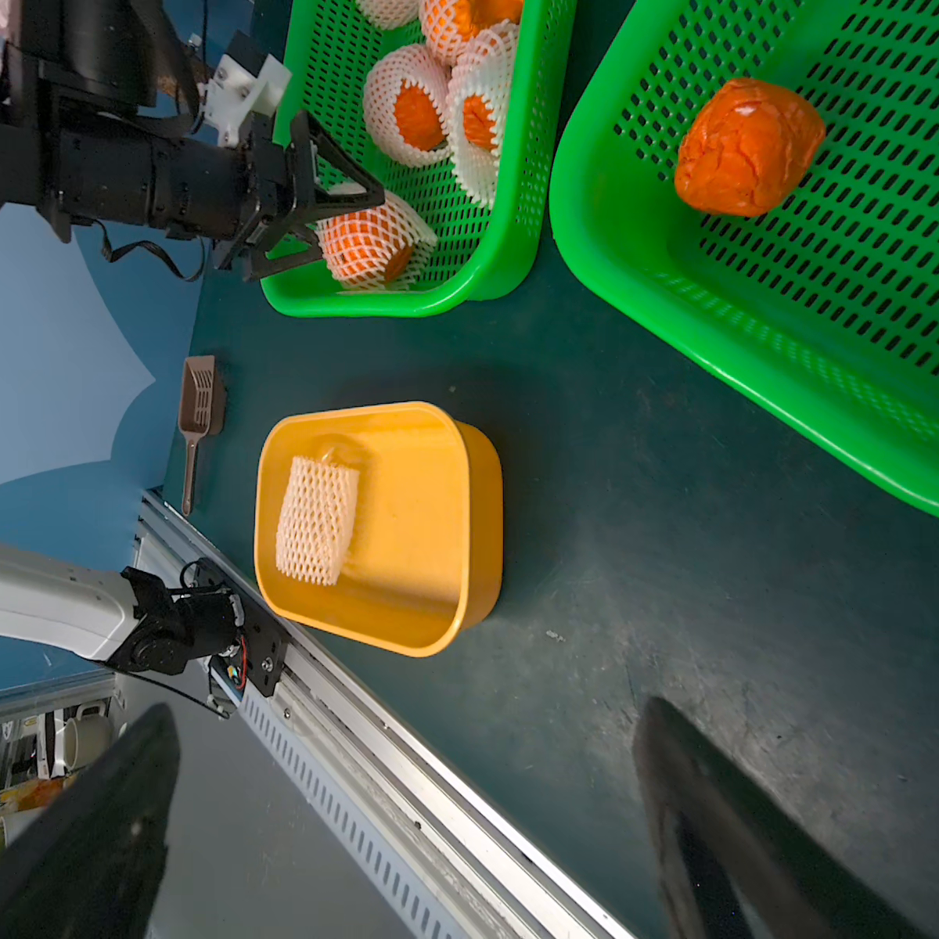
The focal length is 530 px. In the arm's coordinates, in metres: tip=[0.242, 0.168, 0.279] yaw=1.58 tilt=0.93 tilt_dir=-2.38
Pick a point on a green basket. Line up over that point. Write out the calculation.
Green basket: pixel (922, 311)
Going straight down, the gripper lands at: (727, 606)
Gap right in the image ≈ 0.092 m
Gap up in the image ≈ 0.133 m
Image right, in the arm's axes = (cos(yaw), sin(yaw)) = (cos(1.58), sin(1.58)) = (-0.009, 1.000)
Image up, in the arm's axes = (-sin(yaw), cos(yaw)) = (-1.000, -0.009)
Move = gap right · image right + gap up · image up = 0.092 · (-0.009, 1.000) + 0.133 · (-1.000, -0.009) = (-0.134, 0.091) m
Goal = tip + move = (0.242, 0.168) + (-0.134, 0.091) = (0.108, 0.259) m
Distance to move = √((-0.134)² + 0.091²) = 0.162 m
Already lined up (within 0.02 m)? 0.162 ≥ 0.02, so no
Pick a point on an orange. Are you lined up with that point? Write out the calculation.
Orange: pixel (750, 145)
Going straight down, the gripper lands at: (727, 606)
Gap right in the image ≈ 0.040 m
Gap up in the image ≈ 0.206 m
Image right, in the arm's axes = (cos(yaw), sin(yaw)) = (cos(1.58), sin(1.58)) = (-0.009, 1.000)
Image up, in the arm's axes = (-sin(yaw), cos(yaw)) = (-1.000, -0.009)
Move = gap right · image right + gap up · image up = 0.040 · (-0.009, 1.000) + 0.206 · (-1.000, -0.009) = (-0.206, 0.038) m
Goal = tip + move = (0.242, 0.168) + (-0.206, 0.038) = (0.036, 0.206) m
Distance to move = √((-0.206)² + 0.038²) = 0.209 m
Lined up (within 0.02 m)? 0.209 ≥ 0.02, so no
